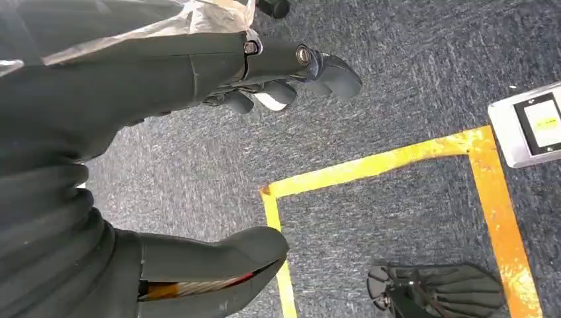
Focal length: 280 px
Input: Tell me if the spot at pixel (232,158) is beyond 370 mm from the camera. Write 1 for yes and 0 for no.
Output: 1
Input: Tell me if the spot at pixel (475,153) is nearer to the camera than 1000 mm. Write 1 for yes and 0 for no.
Output: 1
Input: Estimate how far the spot at pixel (164,222) lies from the spot at pixel (511,161) in the physical scene.
Output: Straight-line distance, the spot at pixel (511,161) to the spot at pixel (164,222): 1019 mm.
Input: What's the 3D distance the spot at pixel (475,153) to the spot at pixel (438,171)?
Output: The straight-line distance between the spot at pixel (475,153) and the spot at pixel (438,171) is 70 mm.
Input: Guess how far the spot at pixel (534,30) is from the lens.
Output: The depth of the spot at pixel (534,30) is 477 mm.
Input: Depth to the spot at pixel (511,161), please.
Output: The spot at pixel (511,161) appears at a camera distance of 482 mm.
Input: Looking at this photo, would you say the spot at pixel (438,171) is nearer to the camera than the spot at pixel (194,122)? Write 1 for yes and 0 for no.
Output: 1
